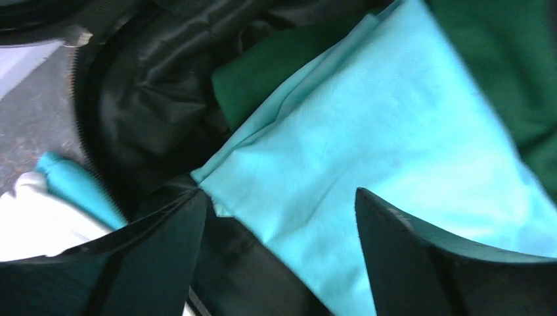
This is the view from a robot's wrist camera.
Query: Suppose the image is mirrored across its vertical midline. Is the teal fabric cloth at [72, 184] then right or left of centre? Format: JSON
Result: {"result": "right"}
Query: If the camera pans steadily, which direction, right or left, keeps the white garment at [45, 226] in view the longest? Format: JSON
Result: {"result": "left"}
